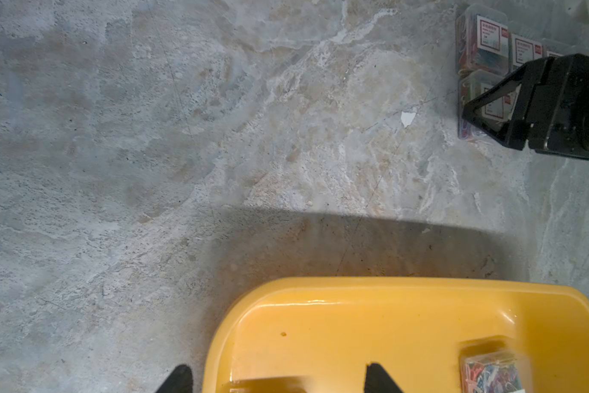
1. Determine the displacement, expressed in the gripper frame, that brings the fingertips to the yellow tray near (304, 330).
0.9 in right; 4.2 in down; 4.4 in forward
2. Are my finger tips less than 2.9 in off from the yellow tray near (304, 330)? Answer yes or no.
no
